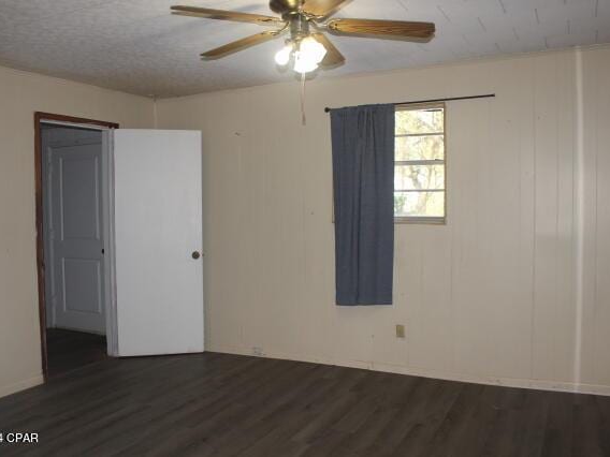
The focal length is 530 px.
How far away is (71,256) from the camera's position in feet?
19.5

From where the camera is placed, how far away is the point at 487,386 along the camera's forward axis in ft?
13.0

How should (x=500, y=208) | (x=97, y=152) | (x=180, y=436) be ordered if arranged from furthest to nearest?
(x=97, y=152)
(x=500, y=208)
(x=180, y=436)

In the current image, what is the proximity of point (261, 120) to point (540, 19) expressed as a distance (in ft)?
8.09

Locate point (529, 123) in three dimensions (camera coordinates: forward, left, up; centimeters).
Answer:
(388, -164, 77)

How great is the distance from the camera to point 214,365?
15.1 feet

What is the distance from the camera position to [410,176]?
429cm

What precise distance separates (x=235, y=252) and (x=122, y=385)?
5.03ft

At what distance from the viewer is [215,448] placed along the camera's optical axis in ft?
9.94

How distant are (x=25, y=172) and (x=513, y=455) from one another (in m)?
3.93

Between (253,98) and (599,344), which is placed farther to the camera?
(253,98)

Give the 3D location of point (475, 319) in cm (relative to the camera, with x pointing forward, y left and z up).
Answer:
(406, -130, -69)

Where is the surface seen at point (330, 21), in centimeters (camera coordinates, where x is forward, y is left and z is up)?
(249, -12, 97)

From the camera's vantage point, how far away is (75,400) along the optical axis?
3828 mm

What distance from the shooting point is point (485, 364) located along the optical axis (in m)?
4.04

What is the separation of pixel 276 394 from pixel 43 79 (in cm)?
309

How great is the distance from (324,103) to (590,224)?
2.26m

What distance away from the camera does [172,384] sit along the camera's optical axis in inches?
162

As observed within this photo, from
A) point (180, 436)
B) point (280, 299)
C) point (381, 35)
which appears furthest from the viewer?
point (280, 299)

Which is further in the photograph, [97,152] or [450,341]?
[97,152]

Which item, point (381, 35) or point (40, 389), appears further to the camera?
point (40, 389)

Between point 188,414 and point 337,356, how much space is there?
149 centimetres

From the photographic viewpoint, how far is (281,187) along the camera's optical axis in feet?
15.6
